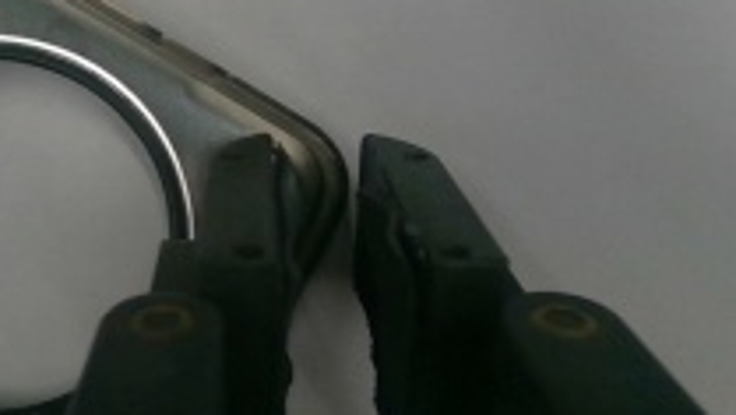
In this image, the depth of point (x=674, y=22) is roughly 12.3 centimetres.
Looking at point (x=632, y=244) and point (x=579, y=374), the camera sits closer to point (x=579, y=374).
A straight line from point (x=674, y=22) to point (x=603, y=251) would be 3.7 centimetres long.
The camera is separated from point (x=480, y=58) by 11.8 centimetres.
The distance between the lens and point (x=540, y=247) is 12.1 centimetres.
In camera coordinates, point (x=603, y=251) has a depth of 12.2 centimetres.
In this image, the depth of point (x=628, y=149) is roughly 12.2 centimetres.
